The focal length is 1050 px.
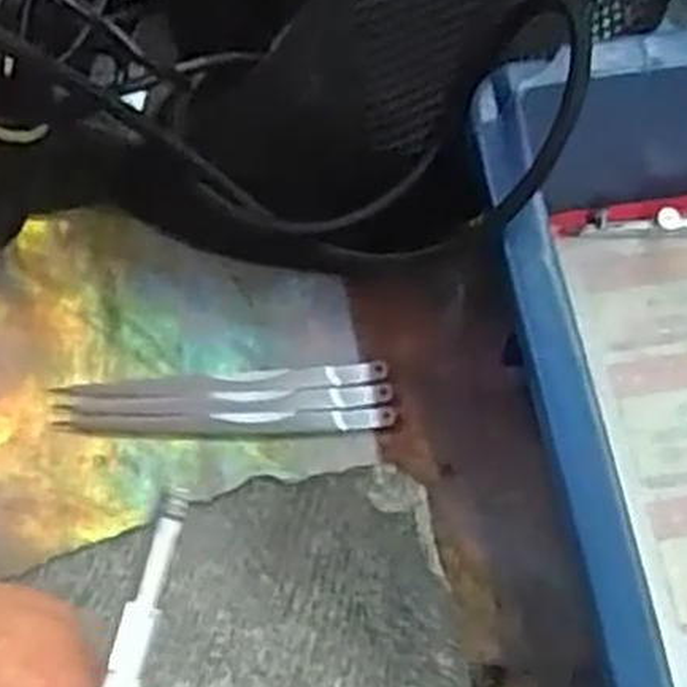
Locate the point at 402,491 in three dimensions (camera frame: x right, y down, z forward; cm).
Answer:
(1.6, 4.0, 28.1)

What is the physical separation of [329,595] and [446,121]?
147 millimetres

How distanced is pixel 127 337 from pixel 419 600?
0.15m

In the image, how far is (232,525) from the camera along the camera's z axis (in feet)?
0.90

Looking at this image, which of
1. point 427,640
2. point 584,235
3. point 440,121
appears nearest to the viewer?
point 427,640

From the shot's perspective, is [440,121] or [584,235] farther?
[584,235]

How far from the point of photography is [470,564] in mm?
326

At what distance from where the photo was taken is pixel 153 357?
13.93 inches

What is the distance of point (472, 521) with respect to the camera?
1.111 ft

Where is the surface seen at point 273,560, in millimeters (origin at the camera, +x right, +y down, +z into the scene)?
(-18, 57, 269)

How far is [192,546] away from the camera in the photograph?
0.27 meters

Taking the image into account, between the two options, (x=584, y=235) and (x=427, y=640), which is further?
(x=584, y=235)

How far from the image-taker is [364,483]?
10.95 inches

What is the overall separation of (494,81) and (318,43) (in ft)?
0.17

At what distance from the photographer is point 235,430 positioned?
1.131 ft

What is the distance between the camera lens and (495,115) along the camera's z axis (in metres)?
0.31

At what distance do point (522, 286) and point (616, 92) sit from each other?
0.246 ft

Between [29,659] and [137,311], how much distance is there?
19.7 cm

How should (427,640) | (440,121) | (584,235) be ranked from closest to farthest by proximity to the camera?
1. (427,640)
2. (440,121)
3. (584,235)

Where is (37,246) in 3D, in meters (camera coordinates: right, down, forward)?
(-0.104, -0.032, 0.371)

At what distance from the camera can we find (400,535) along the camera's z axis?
27.3 cm

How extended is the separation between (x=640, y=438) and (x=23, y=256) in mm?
216
